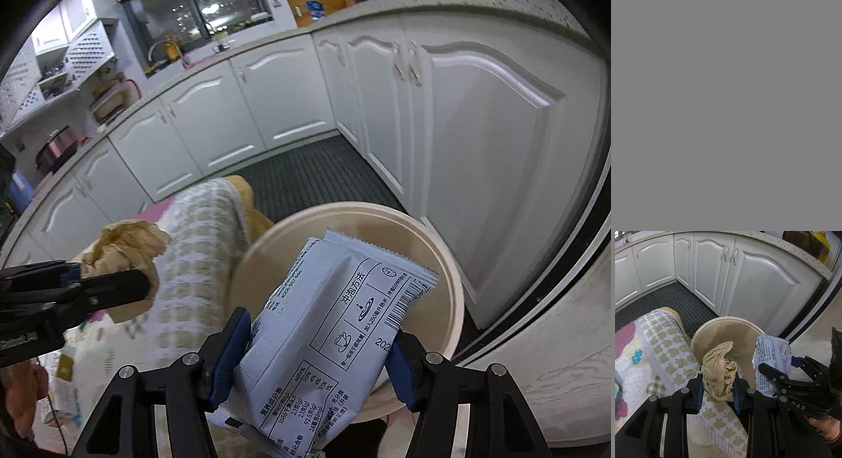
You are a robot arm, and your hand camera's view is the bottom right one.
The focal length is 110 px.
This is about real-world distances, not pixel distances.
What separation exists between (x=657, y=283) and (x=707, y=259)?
0.826 m

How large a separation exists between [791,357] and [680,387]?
0.676 feet

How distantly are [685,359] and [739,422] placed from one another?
156mm

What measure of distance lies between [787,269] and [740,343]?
0.385 meters

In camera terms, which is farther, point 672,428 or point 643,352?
point 643,352

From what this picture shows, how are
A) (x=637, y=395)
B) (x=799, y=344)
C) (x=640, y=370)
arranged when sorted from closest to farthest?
(x=637, y=395)
(x=640, y=370)
(x=799, y=344)

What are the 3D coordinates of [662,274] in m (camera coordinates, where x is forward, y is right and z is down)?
(0.913, -0.769, -0.859)

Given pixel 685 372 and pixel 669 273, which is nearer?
pixel 685 372

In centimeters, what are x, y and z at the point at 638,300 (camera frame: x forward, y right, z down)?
(87.5, -107.5, -55.0)

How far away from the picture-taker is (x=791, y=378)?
0.515 m

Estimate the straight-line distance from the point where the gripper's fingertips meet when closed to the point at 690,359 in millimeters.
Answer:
86

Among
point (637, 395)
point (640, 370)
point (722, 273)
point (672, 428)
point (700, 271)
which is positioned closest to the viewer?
point (672, 428)

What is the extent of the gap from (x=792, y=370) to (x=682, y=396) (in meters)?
0.585

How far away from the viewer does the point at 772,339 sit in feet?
0.629

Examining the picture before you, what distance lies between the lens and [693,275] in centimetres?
80.3

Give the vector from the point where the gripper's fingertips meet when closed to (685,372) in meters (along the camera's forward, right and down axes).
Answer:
(0.046, -0.062, 0.013)

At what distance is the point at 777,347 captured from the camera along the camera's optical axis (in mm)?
181

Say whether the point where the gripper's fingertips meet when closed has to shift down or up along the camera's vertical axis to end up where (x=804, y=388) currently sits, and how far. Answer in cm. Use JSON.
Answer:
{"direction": "down", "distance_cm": 2.2}

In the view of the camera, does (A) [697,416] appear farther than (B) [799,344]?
No

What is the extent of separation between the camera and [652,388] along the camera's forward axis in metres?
0.146

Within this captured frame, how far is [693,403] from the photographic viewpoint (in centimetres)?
6.6

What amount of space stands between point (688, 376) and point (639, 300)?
1.362 metres

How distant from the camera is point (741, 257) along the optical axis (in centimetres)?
41.4

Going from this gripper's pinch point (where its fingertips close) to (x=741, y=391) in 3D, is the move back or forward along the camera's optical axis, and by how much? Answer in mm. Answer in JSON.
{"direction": "back", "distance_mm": 48}

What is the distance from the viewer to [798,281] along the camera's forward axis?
12.06 inches

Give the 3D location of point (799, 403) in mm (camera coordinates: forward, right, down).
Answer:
(93, 86, 69)

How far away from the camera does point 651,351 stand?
17.8 centimetres
